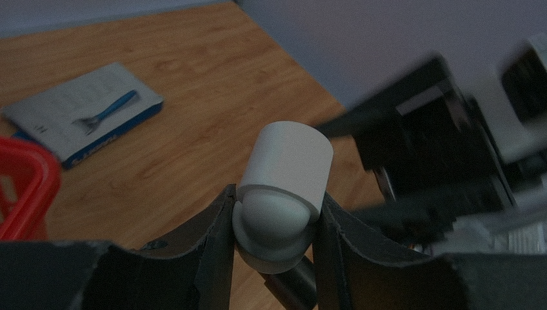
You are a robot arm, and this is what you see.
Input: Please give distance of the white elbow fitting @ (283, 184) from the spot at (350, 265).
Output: The distance is about 46 mm.
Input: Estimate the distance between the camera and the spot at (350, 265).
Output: The spot at (350, 265) sits about 66 mm away.
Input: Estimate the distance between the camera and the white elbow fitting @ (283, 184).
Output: Roughly 106 mm.
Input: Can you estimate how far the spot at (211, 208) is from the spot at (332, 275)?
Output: Best guess: 50 mm.
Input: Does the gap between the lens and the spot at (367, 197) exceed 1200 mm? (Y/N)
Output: N
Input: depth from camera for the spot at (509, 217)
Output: It's about 722 mm away.
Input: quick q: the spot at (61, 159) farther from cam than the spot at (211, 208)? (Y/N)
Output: Y
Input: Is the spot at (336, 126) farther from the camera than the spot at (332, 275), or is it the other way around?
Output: The spot at (336, 126) is the farther one.
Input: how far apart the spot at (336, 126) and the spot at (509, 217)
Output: 781 mm
